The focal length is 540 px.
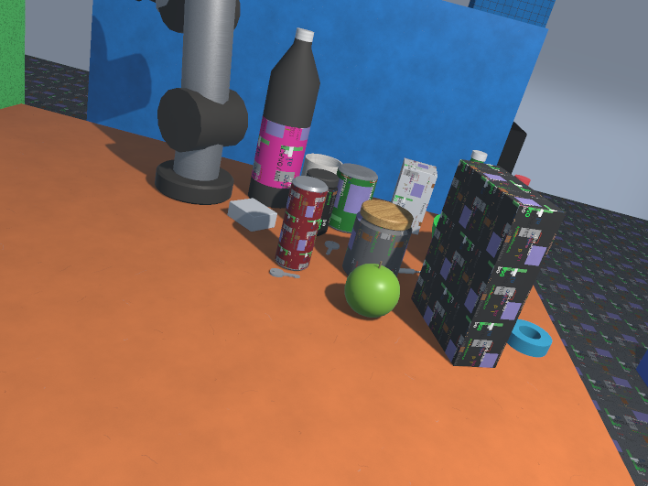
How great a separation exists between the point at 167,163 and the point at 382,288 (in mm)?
500

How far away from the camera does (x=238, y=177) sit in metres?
1.110

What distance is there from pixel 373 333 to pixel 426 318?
9.7 centimetres

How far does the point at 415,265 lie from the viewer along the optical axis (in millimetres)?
925

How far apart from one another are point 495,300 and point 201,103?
0.545 meters

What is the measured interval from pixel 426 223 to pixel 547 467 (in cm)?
62.8

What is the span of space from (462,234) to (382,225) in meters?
0.126

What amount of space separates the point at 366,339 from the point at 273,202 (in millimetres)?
397

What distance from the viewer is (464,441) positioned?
563 mm

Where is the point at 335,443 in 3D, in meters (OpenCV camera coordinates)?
(0.011, 0.192, 0.520)

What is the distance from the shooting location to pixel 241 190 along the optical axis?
104.6 centimetres

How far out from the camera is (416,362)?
670 mm

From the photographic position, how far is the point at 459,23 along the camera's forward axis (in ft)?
4.386

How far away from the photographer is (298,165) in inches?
39.13

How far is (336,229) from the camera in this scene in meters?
0.979

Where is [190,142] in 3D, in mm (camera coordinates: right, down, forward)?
(-217, -164, 890)

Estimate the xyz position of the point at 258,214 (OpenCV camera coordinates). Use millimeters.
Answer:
(-108, -47, 895)

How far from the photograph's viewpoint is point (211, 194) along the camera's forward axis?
94.0 cm
